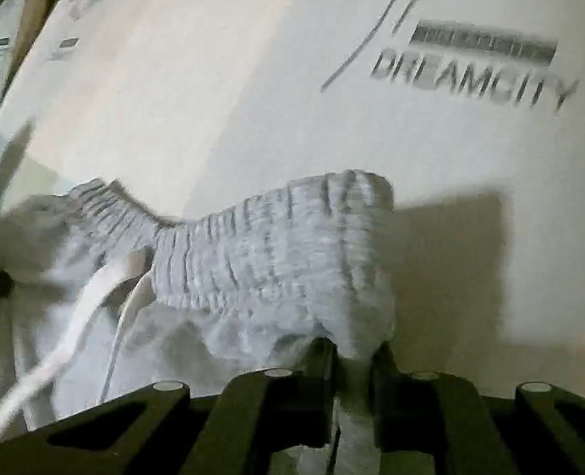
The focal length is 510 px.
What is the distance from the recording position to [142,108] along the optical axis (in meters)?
0.394

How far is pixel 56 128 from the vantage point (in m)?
0.513

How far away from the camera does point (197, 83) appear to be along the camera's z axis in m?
0.352

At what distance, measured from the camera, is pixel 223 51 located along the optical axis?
348mm

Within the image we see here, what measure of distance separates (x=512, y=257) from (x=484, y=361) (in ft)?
0.130

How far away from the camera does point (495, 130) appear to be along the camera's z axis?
19.4 cm

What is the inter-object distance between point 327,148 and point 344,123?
1.5 centimetres

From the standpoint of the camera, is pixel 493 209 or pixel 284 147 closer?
pixel 493 209

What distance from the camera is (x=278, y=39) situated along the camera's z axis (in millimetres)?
310

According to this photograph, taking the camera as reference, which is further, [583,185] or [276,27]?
[276,27]

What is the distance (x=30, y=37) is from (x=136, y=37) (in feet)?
1.529

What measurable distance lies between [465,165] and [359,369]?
0.348 feet

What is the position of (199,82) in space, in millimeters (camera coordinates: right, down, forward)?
(-68, -110, 352)

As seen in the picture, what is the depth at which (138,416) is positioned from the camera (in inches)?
3.34

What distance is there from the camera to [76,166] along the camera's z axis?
44.2 centimetres

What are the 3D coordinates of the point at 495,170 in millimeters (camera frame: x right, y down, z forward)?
(80, -27, 189)

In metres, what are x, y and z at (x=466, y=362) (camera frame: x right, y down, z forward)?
(0.062, 0.045, 0.172)

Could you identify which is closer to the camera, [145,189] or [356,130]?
[356,130]

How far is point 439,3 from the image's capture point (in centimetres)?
23.5

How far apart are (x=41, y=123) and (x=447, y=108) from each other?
515 millimetres

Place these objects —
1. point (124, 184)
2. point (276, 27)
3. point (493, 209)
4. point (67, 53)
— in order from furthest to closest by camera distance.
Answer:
point (67, 53), point (124, 184), point (276, 27), point (493, 209)

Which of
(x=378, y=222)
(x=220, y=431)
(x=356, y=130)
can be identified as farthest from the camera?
(x=356, y=130)

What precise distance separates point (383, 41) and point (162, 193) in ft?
0.559
